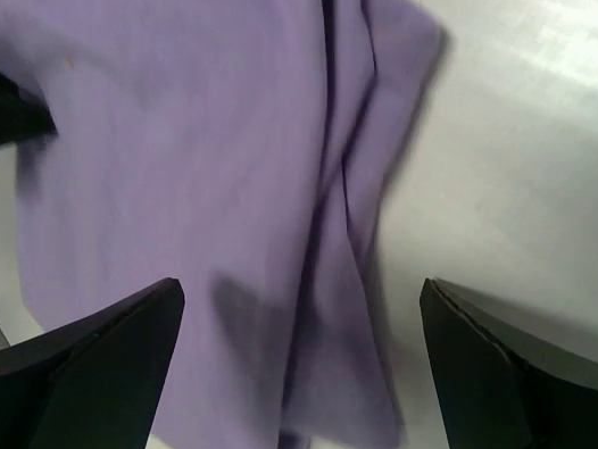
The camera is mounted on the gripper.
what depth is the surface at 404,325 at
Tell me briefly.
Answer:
Approximately 6.1 inches.
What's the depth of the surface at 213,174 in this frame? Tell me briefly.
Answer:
Roughly 7.5 inches from the viewpoint.
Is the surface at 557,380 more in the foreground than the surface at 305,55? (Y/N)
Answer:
Y
